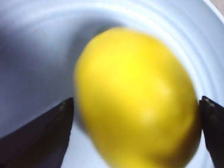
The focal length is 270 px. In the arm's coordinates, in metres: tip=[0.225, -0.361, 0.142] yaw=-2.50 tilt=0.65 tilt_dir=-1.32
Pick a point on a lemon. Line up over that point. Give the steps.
Lemon: pixel (136, 104)
Going straight down, the gripper lands at: (137, 106)
Error right in the image ≈ -0.005 m
Error up in the image ≈ 0.000 m
Image right, in the arm's axes = (cos(yaw), sin(yaw)) = (cos(-2.50), sin(-2.50)) = (-0.801, -0.598)
Image up, in the arm's axes = (-sin(yaw), cos(yaw)) = (0.598, -0.801)
Move = error right * image right + error up * image up = -0.005 * (-0.801, -0.598) + 0.000 * (0.598, -0.801) = (0.004, 0.003) m
Target = tip + move = (0.225, -0.361) + (0.004, 0.003) = (0.229, -0.358) m
Distance to move = sqrt(0.004^2 + 0.003^2) = 0.005 m
Lined up to begin with (within 0.02 m)? 0.005 < 0.02, so yes
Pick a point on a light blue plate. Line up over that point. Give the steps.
Light blue plate: pixel (3, 28)
Going straight down, the gripper lands at: (137, 106)
Error right in the image ≈ -0.078 m
Error up in the image ≈ 0.057 m
Image right, in the arm's axes = (cos(yaw), sin(yaw)) = (cos(-2.50), sin(-2.50)) = (-0.801, -0.598)
Image up, in the arm's axes = (-sin(yaw), cos(yaw)) = (0.598, -0.801)
Move = error right * image right + error up * image up = -0.078 * (-0.801, -0.598) + 0.057 * (0.598, -0.801) = (0.097, 0.001) m
Target = tip + move = (0.225, -0.361) + (0.097, 0.001) = (0.322, -0.360) m
Distance to move = sqrt(0.097^2 + 0.001^2) = 0.097 m
Lined up to begin with (within 0.02 m)? 0.097 >= 0.02, so no
